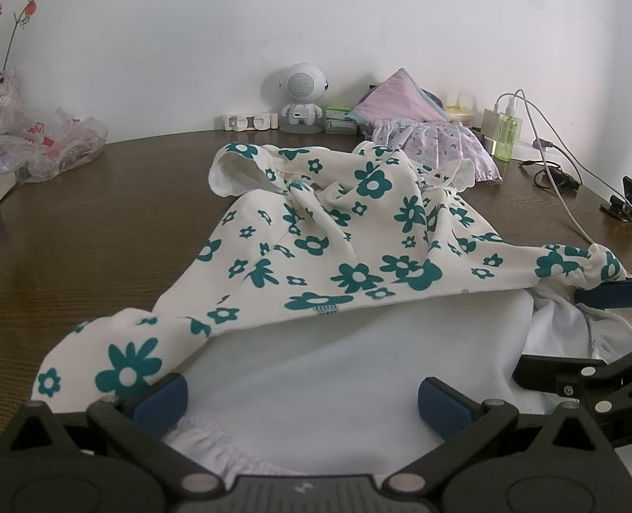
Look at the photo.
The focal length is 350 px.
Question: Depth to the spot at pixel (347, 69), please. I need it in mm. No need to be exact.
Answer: around 638 mm

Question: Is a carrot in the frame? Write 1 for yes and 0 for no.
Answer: 0

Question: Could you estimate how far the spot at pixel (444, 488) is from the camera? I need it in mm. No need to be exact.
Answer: around 55 mm

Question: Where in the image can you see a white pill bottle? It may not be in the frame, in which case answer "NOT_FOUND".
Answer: NOT_FOUND

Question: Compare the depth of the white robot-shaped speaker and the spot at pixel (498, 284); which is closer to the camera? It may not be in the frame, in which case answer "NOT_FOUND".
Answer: the spot at pixel (498, 284)

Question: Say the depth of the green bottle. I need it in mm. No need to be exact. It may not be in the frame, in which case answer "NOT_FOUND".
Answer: around 599 mm

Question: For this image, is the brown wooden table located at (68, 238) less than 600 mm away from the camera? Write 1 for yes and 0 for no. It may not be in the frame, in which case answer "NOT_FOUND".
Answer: 1

